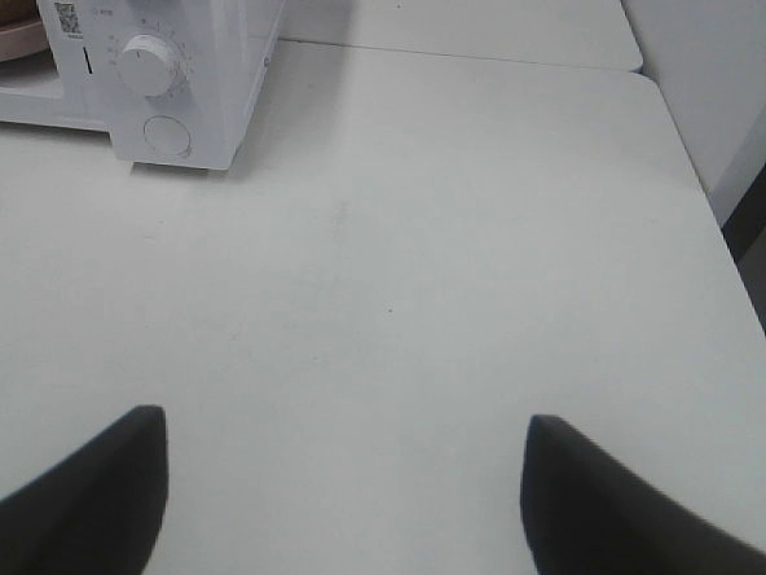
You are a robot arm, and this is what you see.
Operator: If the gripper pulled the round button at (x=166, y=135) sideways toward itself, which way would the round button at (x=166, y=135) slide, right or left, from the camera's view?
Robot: right
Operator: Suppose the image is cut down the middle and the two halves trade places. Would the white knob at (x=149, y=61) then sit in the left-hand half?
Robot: no
